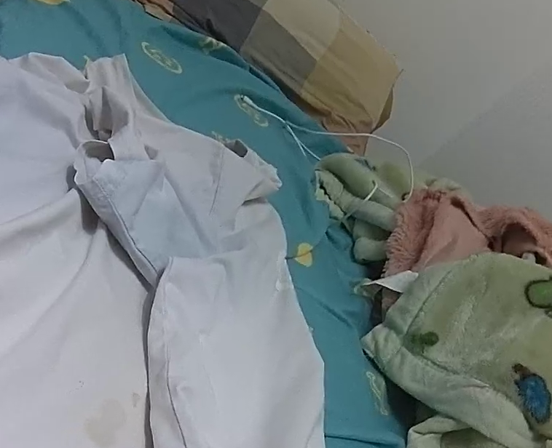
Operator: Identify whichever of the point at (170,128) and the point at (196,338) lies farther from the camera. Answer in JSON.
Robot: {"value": "point at (170,128)"}
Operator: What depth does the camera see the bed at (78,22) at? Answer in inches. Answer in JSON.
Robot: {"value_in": 26}
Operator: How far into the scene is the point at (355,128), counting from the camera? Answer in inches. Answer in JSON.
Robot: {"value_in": 48}
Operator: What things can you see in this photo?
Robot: I can see a white garment, a teal patterned sheet, a checked pillow, a thin white cable, and some green and pink plush items.
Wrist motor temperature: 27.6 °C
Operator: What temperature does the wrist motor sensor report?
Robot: 27.6 °C
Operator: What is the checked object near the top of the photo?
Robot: A pillow
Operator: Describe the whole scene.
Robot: A rumpled white garment is spread over a bed with a teal patterned sheet. A brown and grey checked pillow lies at the top, and soft green and pink plush items are piled on the right beside a plain pale wall. A thin white cable runs across the sheet towards the plush items.
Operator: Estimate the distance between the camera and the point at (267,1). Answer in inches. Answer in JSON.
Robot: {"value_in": 42}
